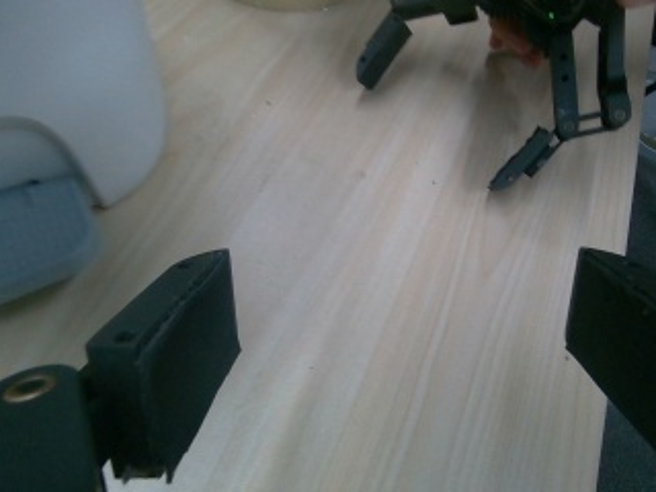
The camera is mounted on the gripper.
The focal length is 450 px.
Q1. From where the camera is, is the point at (113, 437) the more distant one compared to the point at (400, 35)?
A. Yes B. No
A1. B

Q2. Report the depth value at the point at (146, 351).
A. 65 mm B. 137 mm C. 31 mm
A2. A

Q3. Now find how far the point at (400, 35) is from the point at (105, 316).
A. 205 mm B. 129 mm C. 327 mm
A3. A

Q4. What's the depth to the point at (105, 316)?
A. 307 mm B. 116 mm C. 188 mm D. 499 mm
A4. C

Q5. Which one is farther, camera-wise: the point at (167, 66) or the point at (394, 310)?
A. the point at (394, 310) B. the point at (167, 66)
A5. B

Q6. At what distance from the camera does the point at (546, 29) appear?
A. 212 mm B. 358 mm
A6. A

